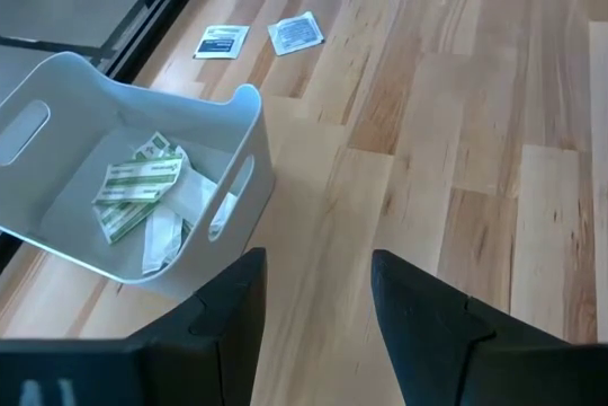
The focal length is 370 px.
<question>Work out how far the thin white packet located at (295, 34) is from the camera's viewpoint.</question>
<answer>37.1 centimeters</answer>
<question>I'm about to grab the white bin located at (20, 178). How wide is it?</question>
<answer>14.5 centimeters</answer>
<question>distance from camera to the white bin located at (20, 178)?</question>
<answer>28.2 centimeters</answer>
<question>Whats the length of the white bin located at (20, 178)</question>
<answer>20.5 centimeters</answer>
